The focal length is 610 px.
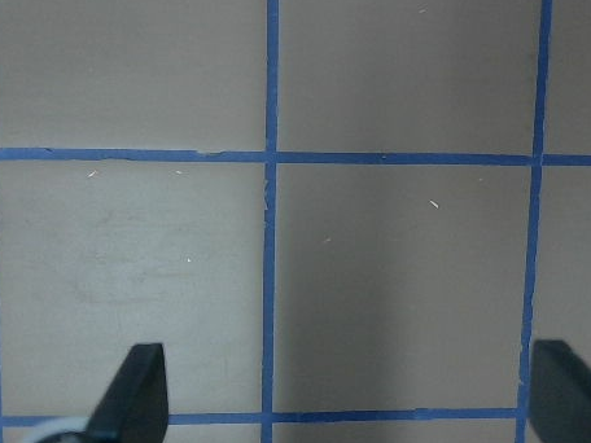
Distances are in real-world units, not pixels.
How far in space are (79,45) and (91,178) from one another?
4.37 inches

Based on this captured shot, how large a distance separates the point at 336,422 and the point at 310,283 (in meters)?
0.134

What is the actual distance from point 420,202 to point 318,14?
0.612 feet

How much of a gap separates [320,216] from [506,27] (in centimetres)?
23.2

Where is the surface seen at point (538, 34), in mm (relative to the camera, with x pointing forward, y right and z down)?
(527, 214, -165)

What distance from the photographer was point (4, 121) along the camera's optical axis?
51.0 centimetres

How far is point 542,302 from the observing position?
559 mm

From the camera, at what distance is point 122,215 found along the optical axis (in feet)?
1.726

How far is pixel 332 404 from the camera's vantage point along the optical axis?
55.9 cm

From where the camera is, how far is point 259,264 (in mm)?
539

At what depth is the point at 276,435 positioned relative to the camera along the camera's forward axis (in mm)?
559

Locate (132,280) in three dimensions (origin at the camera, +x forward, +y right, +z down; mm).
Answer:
(534, -142, 52)

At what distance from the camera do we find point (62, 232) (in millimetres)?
525

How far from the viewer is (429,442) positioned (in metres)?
0.569

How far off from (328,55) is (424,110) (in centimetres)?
9.7

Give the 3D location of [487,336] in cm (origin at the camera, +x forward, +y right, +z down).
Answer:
(55.9, 17.8, 10.6)

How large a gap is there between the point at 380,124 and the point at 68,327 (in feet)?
1.070

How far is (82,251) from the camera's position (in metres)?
0.528
